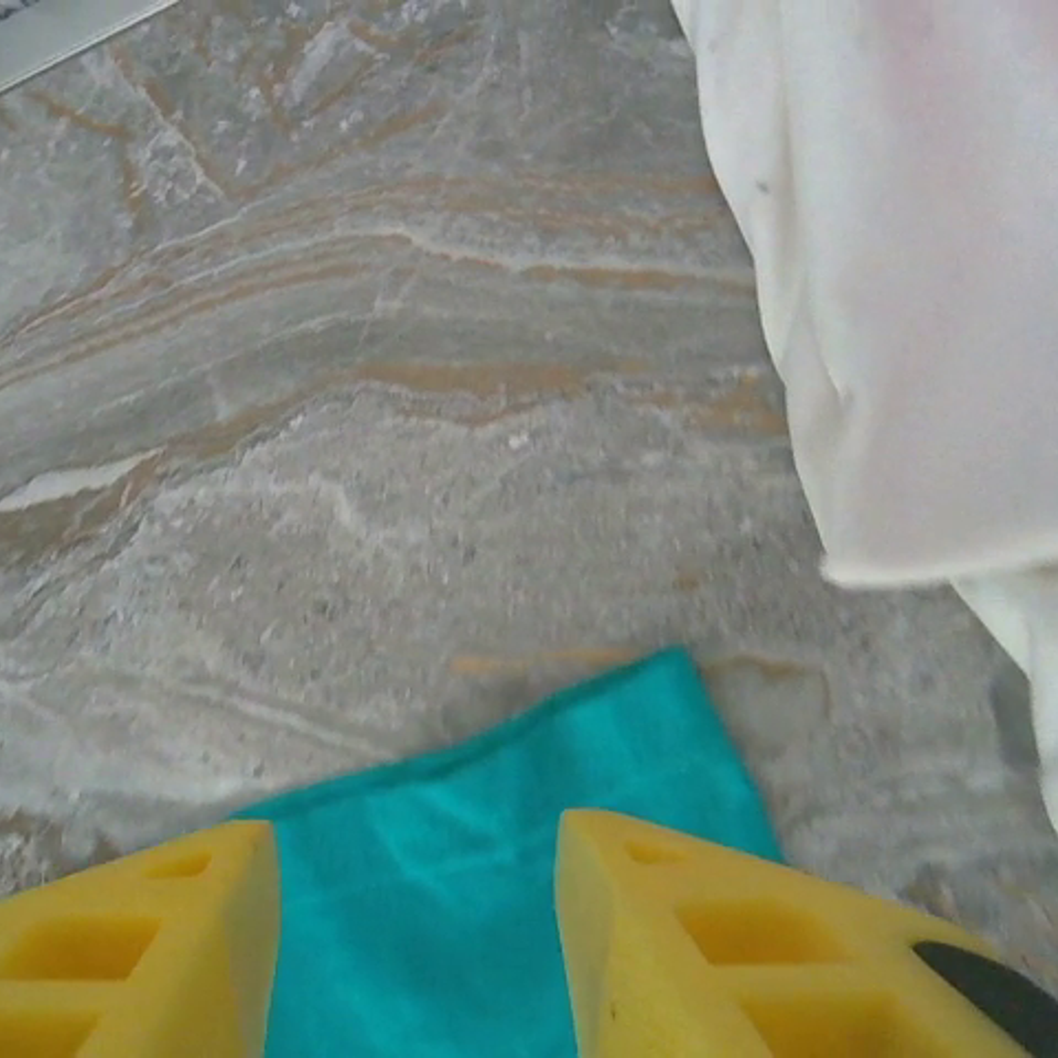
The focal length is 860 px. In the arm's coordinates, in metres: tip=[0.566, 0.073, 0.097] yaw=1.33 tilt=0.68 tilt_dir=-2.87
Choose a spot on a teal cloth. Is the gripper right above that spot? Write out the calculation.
Teal cloth: at (422, 948)
Going straight down, the gripper lands at: (557, 768)
Offset right in the image ≈ -0.028 m
Offset up in the image ≈ -0.035 m
Image right, in the arm's axes = (cos(yaw), sin(yaw)) = (cos(1.33), sin(1.33)) = (0.238, 0.971)
Image up, in the arm's axes = (-sin(yaw), cos(yaw)) = (-0.971, 0.238)
Move = offset right × image right + offset up × image up = -0.028 × (0.238, 0.971) + (-0.035) × (-0.971, 0.238) = (0.027, -0.036) m
Target = tip + move = (0.566, 0.073) + (0.027, -0.036) = (0.593, 0.037) m
Distance to move = √(0.027² + (-0.036)²) = 0.045 m
Lined up (within 0.02 m)? 0.045 ≥ 0.02, so no
